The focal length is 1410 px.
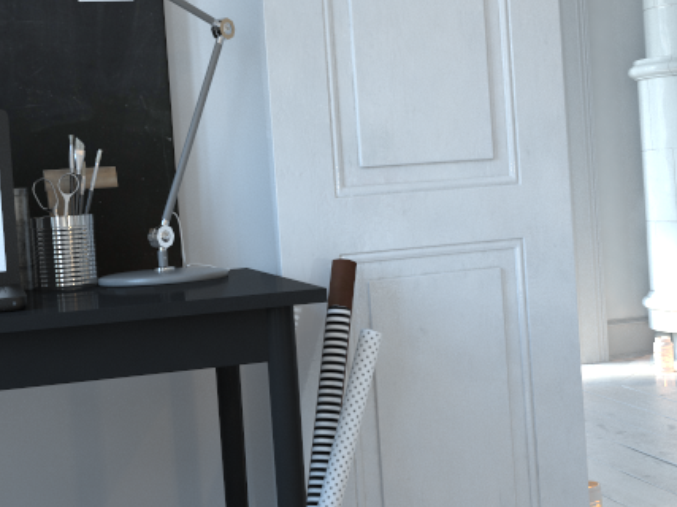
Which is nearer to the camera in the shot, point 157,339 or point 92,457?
point 157,339

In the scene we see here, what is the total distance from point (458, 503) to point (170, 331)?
0.99 metres

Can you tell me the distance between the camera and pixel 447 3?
284 cm

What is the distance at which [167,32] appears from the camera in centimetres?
283

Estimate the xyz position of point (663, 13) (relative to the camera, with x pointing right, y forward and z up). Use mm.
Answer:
(1411, 5999, 1044)

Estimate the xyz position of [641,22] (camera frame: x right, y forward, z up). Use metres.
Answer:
(1.39, 6.37, 1.06)

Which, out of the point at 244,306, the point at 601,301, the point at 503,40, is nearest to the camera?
the point at 244,306

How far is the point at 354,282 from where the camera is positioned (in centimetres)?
271

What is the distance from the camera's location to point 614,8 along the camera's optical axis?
6334 mm

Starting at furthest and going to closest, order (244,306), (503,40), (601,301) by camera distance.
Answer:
(601,301), (503,40), (244,306)

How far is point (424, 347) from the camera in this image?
2843 mm

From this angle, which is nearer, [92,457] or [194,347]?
[194,347]

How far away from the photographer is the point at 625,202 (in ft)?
20.9

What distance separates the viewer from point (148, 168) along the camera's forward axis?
2.77m

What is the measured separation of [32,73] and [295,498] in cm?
103

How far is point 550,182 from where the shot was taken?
2.95 meters

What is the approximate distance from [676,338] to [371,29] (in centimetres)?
380

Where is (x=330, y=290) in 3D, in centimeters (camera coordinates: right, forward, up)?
(-1, 270, -7)

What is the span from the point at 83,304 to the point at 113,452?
77 centimetres

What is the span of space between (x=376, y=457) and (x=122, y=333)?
0.86m

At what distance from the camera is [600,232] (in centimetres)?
629

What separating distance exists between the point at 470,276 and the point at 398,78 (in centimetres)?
43
